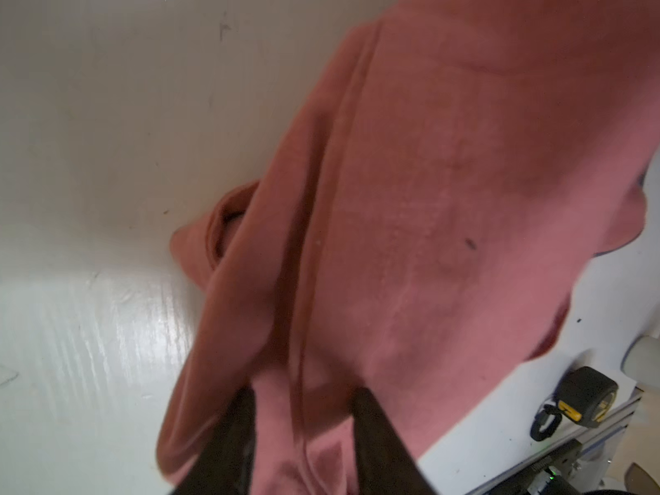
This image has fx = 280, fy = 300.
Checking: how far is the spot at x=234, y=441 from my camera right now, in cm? It's about 6.8cm away.
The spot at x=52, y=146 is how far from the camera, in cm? Roughly 8.9cm from the viewpoint.
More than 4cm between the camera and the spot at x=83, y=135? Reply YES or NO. YES
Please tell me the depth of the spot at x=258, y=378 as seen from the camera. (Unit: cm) Approximately 8.9cm.
